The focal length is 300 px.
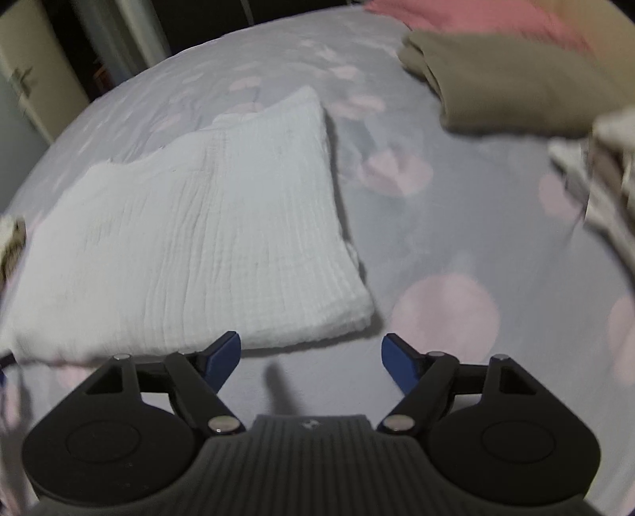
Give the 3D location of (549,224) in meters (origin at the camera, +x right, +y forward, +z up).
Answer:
(0.199, 0.191, 0.036)

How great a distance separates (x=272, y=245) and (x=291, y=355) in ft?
0.265

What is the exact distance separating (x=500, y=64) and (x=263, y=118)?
31.1 cm

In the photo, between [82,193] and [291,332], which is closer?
[291,332]

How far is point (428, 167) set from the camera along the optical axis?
0.826 feet

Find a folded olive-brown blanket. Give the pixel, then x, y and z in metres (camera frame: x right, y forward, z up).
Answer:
[512, 87], at (0.221, 0.230, 0.200)

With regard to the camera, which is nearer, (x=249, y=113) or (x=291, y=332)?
(x=291, y=332)

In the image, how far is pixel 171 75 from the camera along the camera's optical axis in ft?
2.410

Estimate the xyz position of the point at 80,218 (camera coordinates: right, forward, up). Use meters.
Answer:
(-0.305, 0.295, 0.064)

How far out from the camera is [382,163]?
265 millimetres

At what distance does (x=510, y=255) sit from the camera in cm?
18.6

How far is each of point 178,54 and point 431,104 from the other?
1368 mm

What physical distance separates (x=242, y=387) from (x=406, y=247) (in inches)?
5.80

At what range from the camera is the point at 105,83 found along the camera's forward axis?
2391mm

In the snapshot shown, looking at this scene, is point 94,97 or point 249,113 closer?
point 249,113

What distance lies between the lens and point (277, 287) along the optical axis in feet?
0.631

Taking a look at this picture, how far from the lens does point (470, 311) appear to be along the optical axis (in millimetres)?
171

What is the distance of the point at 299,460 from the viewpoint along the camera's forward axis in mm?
45
